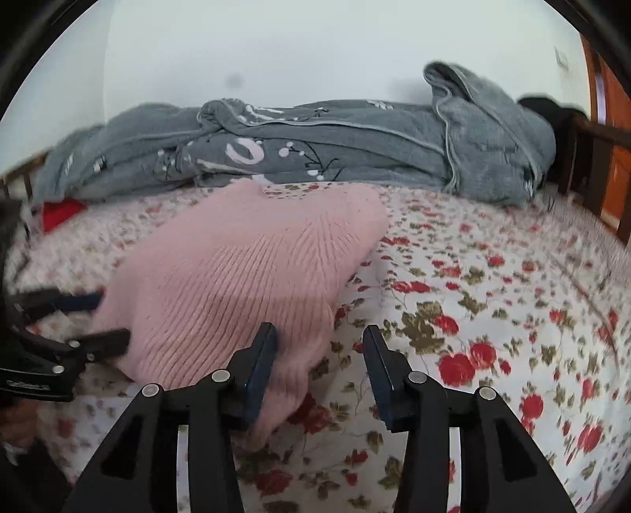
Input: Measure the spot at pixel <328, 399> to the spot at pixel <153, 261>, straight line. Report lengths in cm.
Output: around 16.0 cm
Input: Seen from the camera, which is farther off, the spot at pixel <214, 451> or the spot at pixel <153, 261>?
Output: the spot at pixel <153, 261>
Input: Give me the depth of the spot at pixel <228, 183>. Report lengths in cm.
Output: around 51.6 cm
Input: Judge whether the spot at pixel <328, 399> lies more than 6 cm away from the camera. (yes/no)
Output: yes
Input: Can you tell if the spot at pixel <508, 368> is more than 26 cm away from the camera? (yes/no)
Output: no
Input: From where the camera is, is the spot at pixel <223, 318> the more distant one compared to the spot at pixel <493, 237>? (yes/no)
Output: no
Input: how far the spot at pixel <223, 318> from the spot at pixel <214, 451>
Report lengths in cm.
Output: around 8.7 cm
